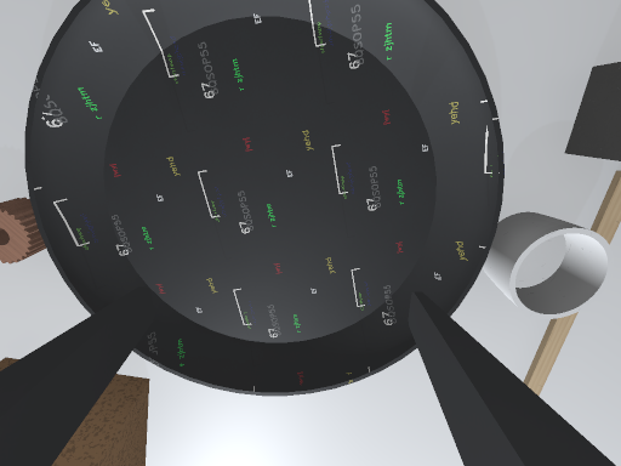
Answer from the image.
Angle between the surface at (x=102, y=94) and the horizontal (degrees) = 31
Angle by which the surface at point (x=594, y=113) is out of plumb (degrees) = 0
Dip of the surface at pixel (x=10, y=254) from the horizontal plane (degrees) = 1
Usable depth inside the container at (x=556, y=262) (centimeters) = 2.0
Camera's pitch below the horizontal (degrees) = 70
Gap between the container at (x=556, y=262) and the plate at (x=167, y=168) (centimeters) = 0.5
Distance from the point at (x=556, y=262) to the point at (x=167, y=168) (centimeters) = 17.1
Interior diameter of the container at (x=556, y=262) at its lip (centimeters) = 3.4
